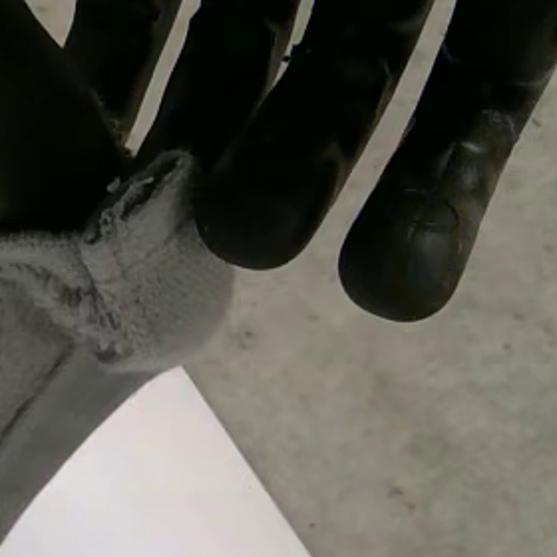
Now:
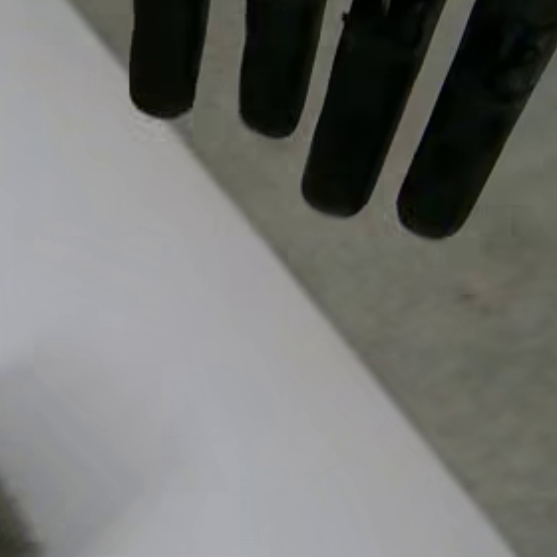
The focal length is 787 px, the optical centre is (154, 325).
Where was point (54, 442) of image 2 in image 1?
out of view
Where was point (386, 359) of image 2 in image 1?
[324, 541]
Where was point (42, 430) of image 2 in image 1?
out of view
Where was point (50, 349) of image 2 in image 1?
[24, 521]
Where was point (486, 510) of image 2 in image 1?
out of view
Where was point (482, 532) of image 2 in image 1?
out of view
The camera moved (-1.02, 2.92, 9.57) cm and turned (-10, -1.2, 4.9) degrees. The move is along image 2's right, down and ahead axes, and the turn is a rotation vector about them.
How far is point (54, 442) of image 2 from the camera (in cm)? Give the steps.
Match in image 1: out of view, so can't triangulate
Estimated depth ≈ 37.0 cm
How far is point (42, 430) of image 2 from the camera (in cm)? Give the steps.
Match in image 1: out of view, so can't triangulate
Estimated depth ≈ 37.0 cm
